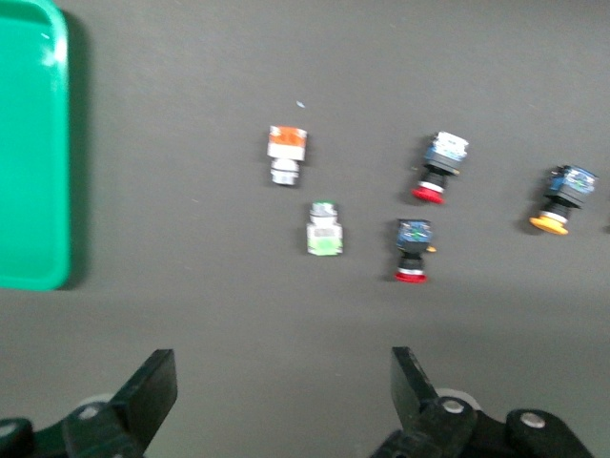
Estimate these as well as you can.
pre-approach end effector alignment for the green tray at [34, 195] ... left by 13 inches and up by 3 inches
axial distance tip to the green tray ... 11 inches
